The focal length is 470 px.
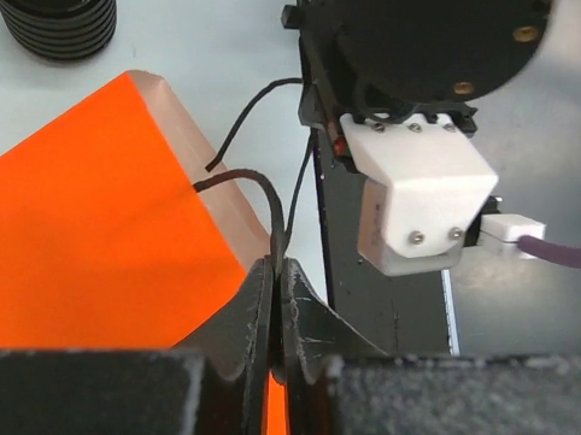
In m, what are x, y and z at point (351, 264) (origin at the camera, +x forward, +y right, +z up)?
(0.457, 0.059, -0.045)

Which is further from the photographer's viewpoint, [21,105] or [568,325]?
[568,325]

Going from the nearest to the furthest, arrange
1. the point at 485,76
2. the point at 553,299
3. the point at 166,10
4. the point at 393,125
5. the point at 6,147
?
the point at 485,76 → the point at 393,125 → the point at 6,147 → the point at 166,10 → the point at 553,299

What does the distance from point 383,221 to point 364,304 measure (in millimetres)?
274

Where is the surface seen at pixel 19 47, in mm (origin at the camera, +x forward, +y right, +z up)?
(402, -236, 148)

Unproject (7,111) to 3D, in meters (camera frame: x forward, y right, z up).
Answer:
(0.393, -0.241, 0.090)

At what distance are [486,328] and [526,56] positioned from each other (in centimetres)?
42.1

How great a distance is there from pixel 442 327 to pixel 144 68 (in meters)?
0.382

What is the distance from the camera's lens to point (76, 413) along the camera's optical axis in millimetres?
32

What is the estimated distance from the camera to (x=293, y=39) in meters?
0.476

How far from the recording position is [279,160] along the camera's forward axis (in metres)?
0.454

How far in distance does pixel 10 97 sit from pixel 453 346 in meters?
0.472

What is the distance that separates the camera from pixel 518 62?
125 millimetres

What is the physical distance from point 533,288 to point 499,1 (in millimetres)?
468

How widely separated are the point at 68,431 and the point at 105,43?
1.441 feet

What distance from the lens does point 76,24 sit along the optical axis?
350mm

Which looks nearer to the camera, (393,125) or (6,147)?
(393,125)

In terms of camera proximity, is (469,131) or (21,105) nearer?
(469,131)

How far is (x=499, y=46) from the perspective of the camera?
0.403ft

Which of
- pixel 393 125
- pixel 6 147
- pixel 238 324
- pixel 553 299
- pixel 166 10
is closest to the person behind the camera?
pixel 238 324

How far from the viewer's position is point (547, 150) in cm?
54.0

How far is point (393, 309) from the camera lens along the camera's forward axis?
0.462 meters

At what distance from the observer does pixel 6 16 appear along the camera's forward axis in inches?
13.85
